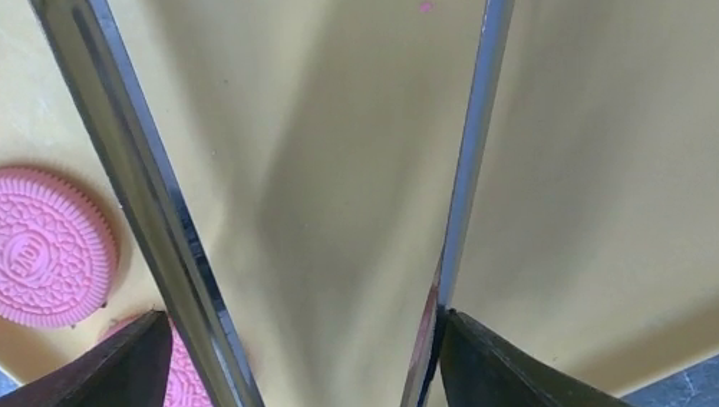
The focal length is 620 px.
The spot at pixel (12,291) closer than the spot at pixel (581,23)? No
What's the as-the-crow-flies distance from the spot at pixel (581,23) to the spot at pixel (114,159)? ~0.102 metres
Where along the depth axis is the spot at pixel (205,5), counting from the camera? ~0.132 metres
